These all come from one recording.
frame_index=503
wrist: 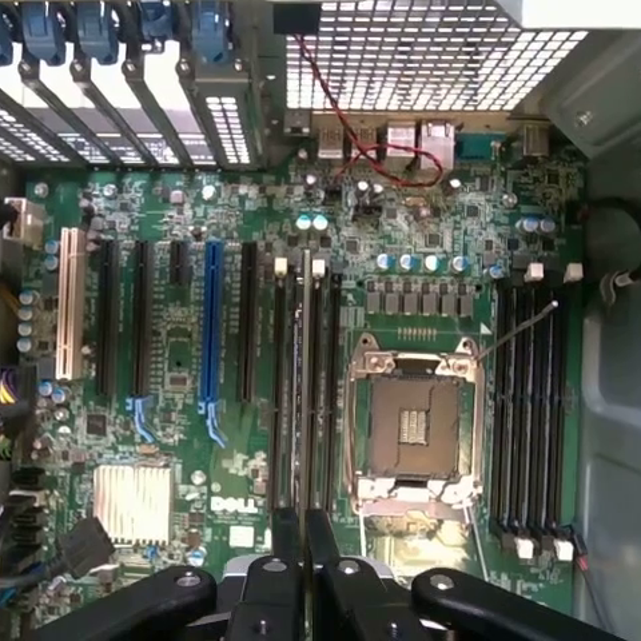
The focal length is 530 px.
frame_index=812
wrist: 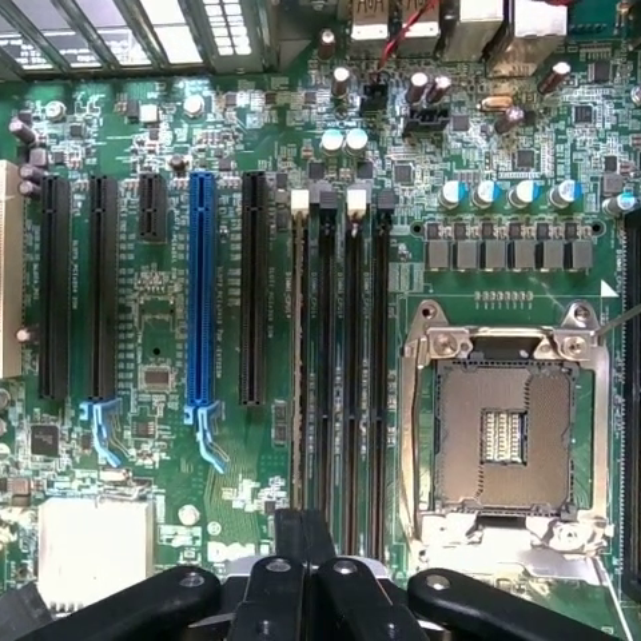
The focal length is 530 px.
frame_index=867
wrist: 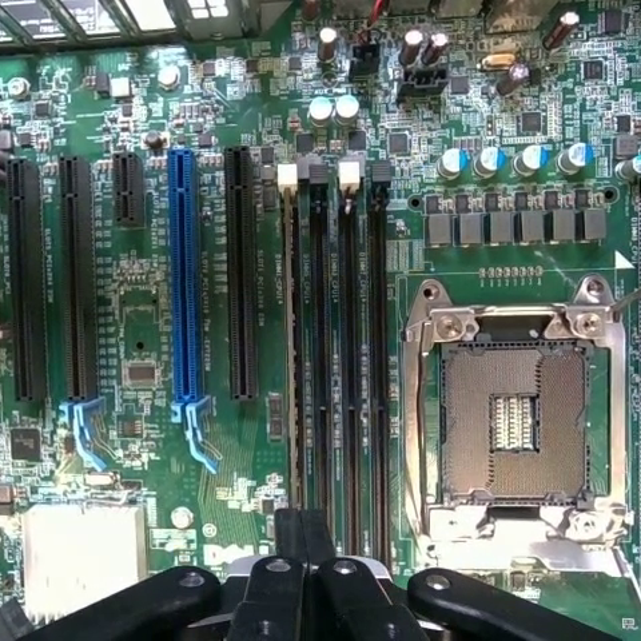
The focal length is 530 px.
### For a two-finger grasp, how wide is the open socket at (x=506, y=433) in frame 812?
7.7 centimetres

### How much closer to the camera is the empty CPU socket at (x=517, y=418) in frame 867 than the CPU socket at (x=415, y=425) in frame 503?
11.0 centimetres

